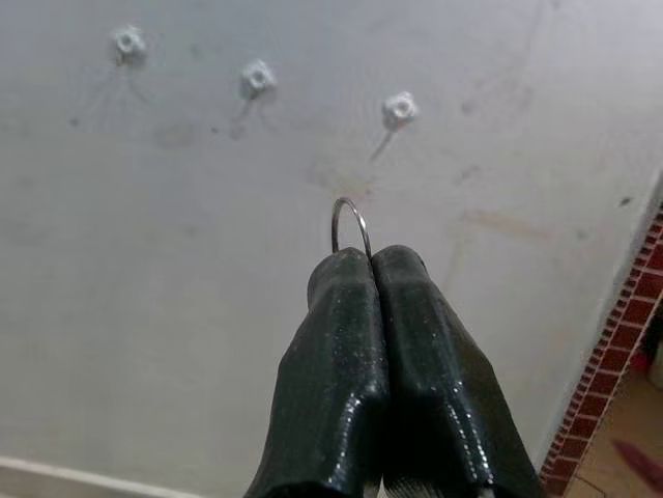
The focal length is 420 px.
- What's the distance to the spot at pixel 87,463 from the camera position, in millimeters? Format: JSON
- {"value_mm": 904}
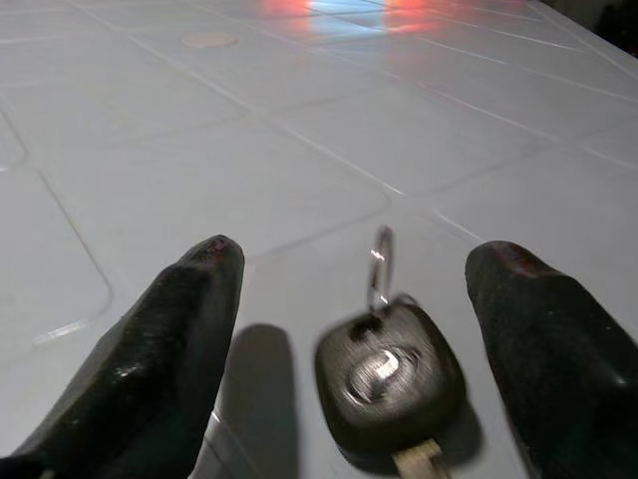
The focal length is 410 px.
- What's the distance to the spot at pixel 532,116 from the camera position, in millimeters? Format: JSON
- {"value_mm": 254}
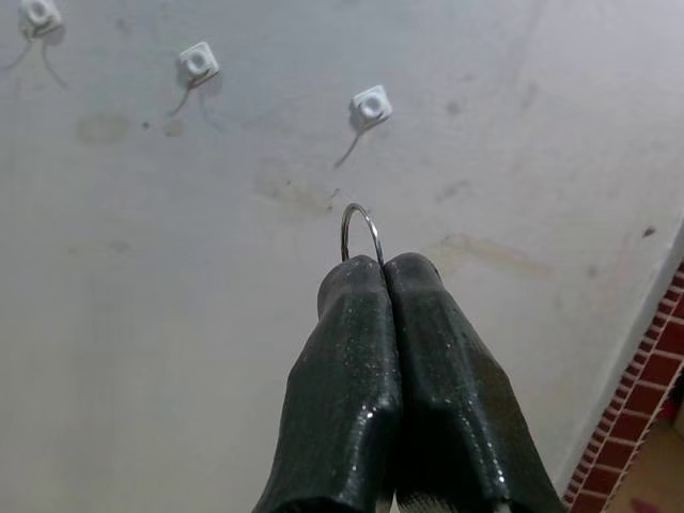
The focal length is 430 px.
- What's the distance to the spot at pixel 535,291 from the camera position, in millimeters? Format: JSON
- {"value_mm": 633}
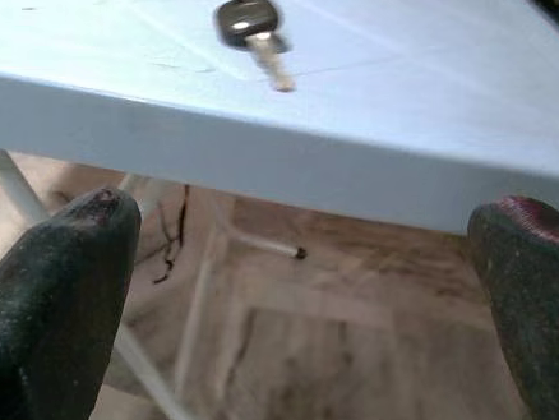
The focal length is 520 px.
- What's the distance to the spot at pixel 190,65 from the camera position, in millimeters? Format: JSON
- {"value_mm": 235}
